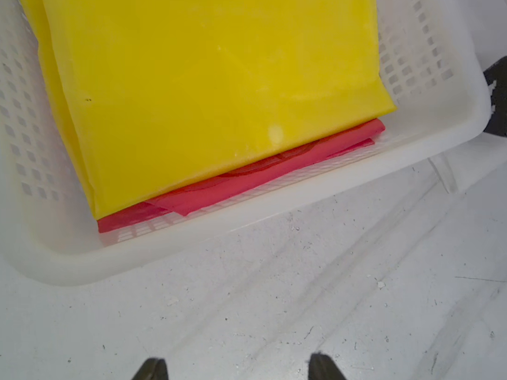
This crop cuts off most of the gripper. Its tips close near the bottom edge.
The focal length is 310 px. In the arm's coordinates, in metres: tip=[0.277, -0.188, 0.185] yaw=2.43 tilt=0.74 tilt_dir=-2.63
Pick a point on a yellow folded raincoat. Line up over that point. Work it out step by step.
Yellow folded raincoat: pixel (203, 55)
Where the gripper would land: (162, 302)
Gap right in the picture ≈ 0.013 m
Gap up in the picture ≈ 0.158 m
Picture right, in the arm's axes = (cos(yaw), sin(yaw)) = (cos(2.43), sin(2.43)) = (-0.757, 0.653)
Picture up, in the arm's axes = (-sin(yaw), cos(yaw)) = (-0.653, -0.757)
Move = gap right × picture right + gap up × picture up = 0.013 × (-0.757, 0.653) + 0.158 × (-0.653, -0.757) = (-0.113, -0.111) m
Goal = tip + move = (0.277, -0.188) + (-0.113, -0.111) = (0.164, -0.299) m
Distance to move = √((-0.113)² + (-0.111)²) = 0.158 m
Lined up before moving (within 0.02 m)? 0.158 ≥ 0.02, so no
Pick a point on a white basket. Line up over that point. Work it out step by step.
White basket: pixel (248, 216)
Where the gripper would land: (162, 302)
Gap right in the picture ≈ 0.037 m
Gap up in the picture ≈ 0.054 m
Picture right, in the arm's axes = (cos(yaw), sin(yaw)) = (cos(2.43), sin(2.43)) = (-0.757, 0.653)
Picture up, in the arm's axes = (-sin(yaw), cos(yaw)) = (-0.653, -0.757)
Move = gap right × picture right + gap up × picture up = 0.037 × (-0.757, 0.653) + 0.054 × (-0.653, -0.757) = (-0.063, -0.017) m
Goal = tip + move = (0.277, -0.188) + (-0.063, -0.017) = (0.214, -0.205) m
Distance to move = √((-0.063)² + (-0.017)²) = 0.065 m
Lined up before moving (within 0.02 m)? 0.065 ≥ 0.02, so no
